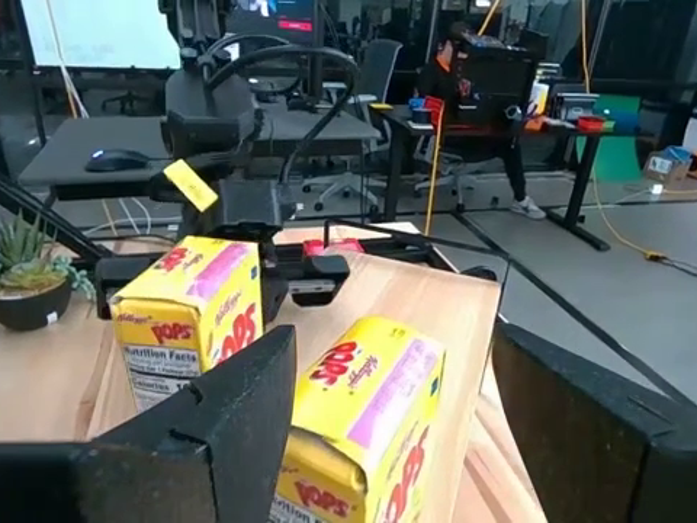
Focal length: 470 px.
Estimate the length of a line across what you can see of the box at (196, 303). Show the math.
True span ≈ 6.8 cm
Endpoints: (122, 351), (258, 265)
Apparent span = √((258 - 122)² + (351 - 265)²) = 161 px
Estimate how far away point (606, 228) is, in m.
3.650
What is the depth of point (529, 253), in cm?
316.4
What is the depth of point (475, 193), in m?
3.966
